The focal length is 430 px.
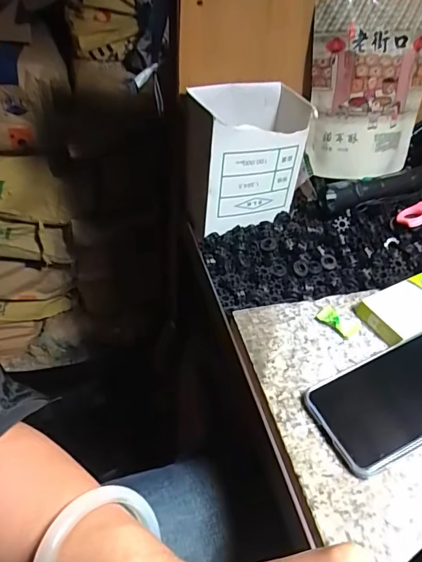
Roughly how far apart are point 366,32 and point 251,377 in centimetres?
39.2

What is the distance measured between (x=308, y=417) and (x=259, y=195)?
27.2 centimetres

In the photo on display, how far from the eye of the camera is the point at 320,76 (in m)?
0.51

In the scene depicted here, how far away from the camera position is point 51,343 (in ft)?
4.22

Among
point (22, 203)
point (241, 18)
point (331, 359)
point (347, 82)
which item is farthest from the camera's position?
point (22, 203)

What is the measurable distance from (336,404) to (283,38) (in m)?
0.40

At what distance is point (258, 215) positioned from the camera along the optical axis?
53.3 centimetres

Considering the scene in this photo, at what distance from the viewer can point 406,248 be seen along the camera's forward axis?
1.606 ft

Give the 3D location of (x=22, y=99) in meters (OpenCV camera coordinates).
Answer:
(-0.359, -0.345, 0.825)

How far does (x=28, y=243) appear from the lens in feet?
3.52

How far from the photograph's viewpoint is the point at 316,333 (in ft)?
1.34

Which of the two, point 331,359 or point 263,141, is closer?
point 331,359

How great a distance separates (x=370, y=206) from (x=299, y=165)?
10.1cm

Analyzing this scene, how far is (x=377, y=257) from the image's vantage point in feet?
1.60

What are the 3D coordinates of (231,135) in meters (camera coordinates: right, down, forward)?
(0.021, -0.149, 0.444)

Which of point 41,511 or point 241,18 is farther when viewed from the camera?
point 241,18

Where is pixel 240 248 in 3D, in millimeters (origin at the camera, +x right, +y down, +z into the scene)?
(34, -37, 498)

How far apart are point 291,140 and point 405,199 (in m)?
0.17

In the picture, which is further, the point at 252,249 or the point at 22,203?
the point at 22,203

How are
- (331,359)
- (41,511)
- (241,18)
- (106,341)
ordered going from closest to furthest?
(41,511) < (331,359) < (241,18) < (106,341)

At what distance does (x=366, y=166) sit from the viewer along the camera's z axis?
531mm

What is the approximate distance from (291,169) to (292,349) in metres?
0.23

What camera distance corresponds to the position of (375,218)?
1.706 ft
